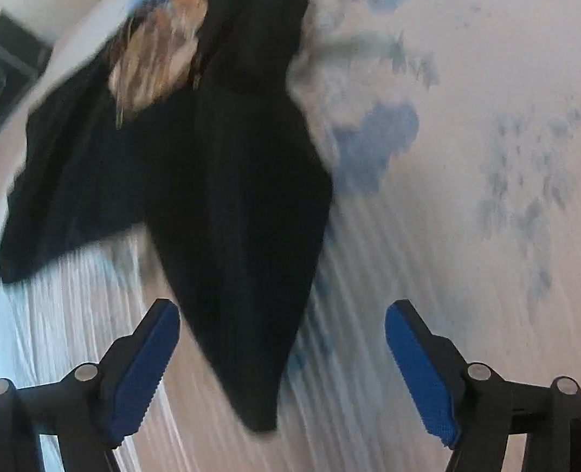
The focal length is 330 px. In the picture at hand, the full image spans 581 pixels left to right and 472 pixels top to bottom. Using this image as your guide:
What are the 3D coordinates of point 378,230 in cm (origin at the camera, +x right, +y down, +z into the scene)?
(4.7, -0.3, 17.4)

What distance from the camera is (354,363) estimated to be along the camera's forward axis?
0.16 m

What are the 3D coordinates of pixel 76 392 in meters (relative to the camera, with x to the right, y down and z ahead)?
(-0.051, 0.039, 0.062)

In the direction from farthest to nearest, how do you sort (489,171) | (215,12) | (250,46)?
(215,12)
(250,46)
(489,171)

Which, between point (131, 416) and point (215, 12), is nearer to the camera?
point (131, 416)

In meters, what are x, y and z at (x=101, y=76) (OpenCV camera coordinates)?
(-0.237, -0.195, 0.334)

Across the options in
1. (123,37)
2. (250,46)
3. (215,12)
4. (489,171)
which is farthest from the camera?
(123,37)

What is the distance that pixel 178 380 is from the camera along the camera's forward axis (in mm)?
197

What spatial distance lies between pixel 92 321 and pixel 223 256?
15.0 centimetres

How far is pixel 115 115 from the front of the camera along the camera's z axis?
295mm

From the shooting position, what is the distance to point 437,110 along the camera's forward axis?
0.18m

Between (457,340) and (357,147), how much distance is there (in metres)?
0.12

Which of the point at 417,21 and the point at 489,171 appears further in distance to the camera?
the point at 417,21

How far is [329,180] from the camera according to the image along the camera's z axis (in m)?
0.19

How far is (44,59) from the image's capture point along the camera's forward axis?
50.6cm

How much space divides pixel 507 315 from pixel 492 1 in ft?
0.75

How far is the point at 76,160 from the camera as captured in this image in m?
0.31

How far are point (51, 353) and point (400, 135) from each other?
14.26 inches

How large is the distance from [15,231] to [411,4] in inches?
19.53

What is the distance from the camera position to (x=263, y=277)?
182 mm

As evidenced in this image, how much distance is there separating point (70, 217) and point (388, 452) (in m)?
0.34

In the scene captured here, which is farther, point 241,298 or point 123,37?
point 123,37

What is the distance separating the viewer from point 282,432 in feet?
0.54
